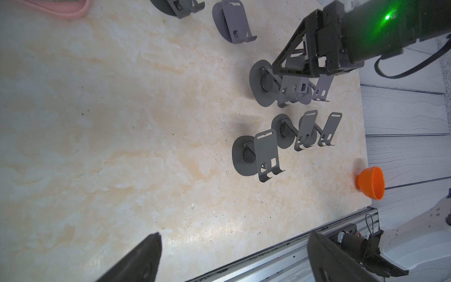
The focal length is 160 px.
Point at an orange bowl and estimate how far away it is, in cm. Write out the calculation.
Position in the image: (370, 180)
Endpoints: (355, 183), (384, 183)
Apparent size = 384 - 355 = 29 px
Actual size ≈ 10.6 cm
Depth = focal length * actual size / apparent size = 160 * 10.6 / 29 = 58.5 cm
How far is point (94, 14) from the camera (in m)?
0.224
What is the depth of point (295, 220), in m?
0.402
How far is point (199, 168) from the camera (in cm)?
28.5
